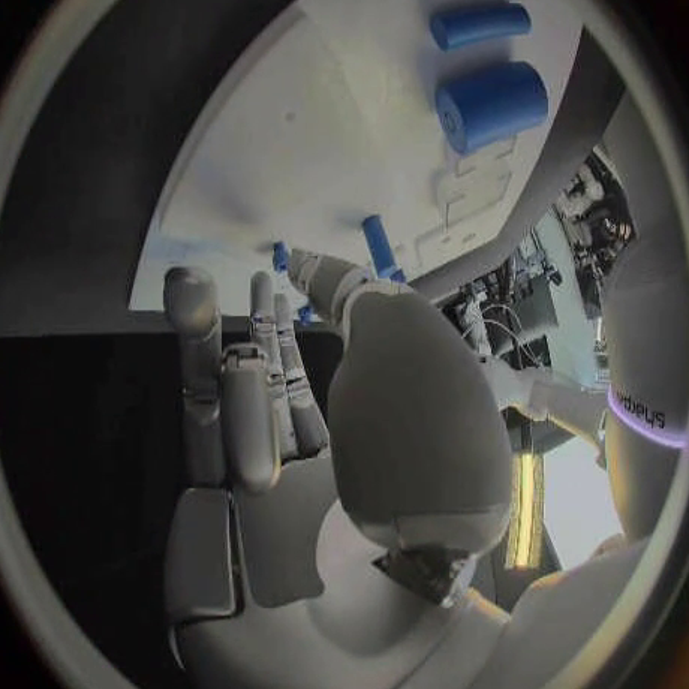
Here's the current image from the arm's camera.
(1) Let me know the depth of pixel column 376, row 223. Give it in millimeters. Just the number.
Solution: 142
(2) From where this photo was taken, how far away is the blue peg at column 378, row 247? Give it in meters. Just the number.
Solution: 0.138
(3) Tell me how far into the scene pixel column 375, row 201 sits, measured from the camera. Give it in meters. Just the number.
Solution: 0.142
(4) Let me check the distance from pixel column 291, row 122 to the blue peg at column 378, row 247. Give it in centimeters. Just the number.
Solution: 8.9
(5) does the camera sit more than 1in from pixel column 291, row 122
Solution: yes
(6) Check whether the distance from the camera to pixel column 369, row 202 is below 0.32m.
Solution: yes
